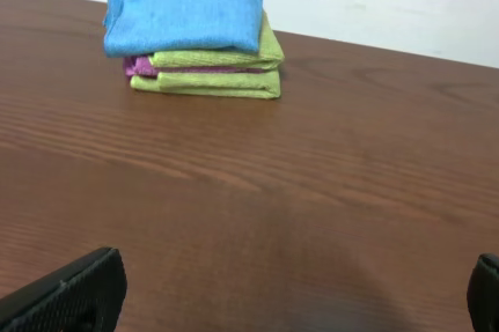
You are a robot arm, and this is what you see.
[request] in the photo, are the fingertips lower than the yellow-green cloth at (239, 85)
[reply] Yes.
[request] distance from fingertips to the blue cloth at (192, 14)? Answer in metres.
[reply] I'd put it at 0.371 m.
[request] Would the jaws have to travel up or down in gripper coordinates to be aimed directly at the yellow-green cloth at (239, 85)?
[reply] It's down.
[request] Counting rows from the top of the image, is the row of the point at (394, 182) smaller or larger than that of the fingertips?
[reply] The row number is smaller for the point at (394, 182).
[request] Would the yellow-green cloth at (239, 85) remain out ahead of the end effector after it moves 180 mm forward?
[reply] yes
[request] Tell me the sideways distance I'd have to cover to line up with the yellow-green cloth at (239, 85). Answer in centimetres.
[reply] Approximately 6.3 cm left.
